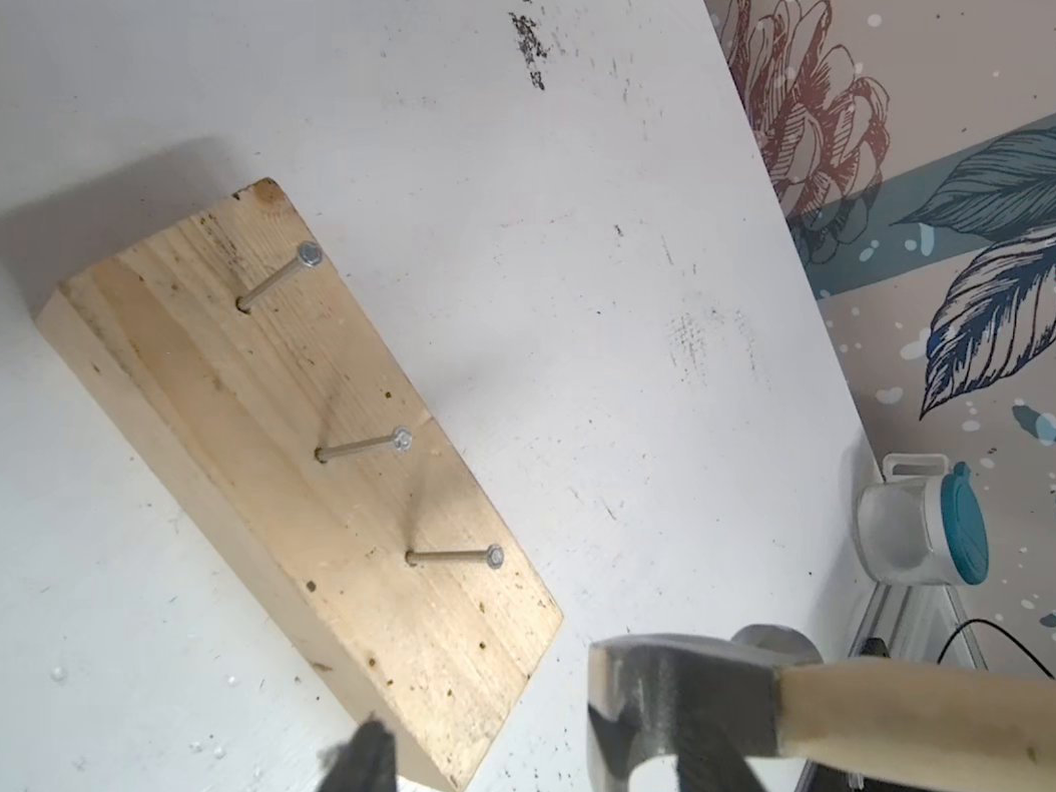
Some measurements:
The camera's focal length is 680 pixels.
depth reading for the nail at (310, 257): 0.229 metres
the wooden block measured length: 0.199 metres
